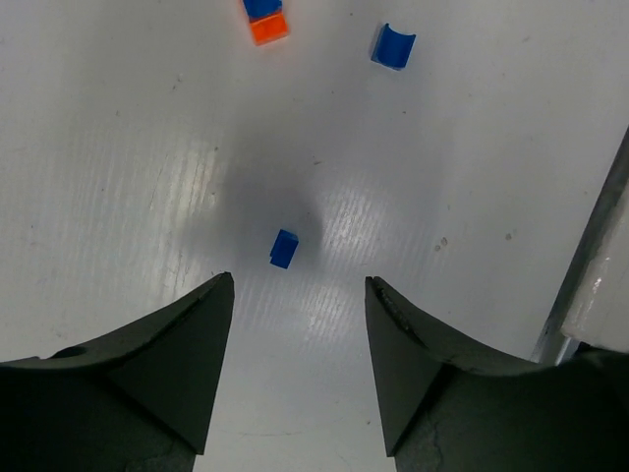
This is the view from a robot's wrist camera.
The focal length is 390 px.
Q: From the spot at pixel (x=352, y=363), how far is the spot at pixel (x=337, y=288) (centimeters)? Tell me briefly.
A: Roughly 4.8 cm in a straight line.
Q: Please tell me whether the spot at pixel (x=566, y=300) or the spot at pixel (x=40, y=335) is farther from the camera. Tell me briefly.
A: The spot at pixel (x=566, y=300) is more distant.
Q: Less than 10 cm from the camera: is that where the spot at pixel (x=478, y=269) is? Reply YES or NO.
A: NO
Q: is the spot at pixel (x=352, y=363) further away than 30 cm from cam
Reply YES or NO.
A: NO
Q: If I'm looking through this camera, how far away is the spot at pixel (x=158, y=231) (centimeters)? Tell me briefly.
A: Around 19.6 cm.
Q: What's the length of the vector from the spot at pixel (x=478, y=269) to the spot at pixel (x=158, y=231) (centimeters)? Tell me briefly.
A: 17.7 cm
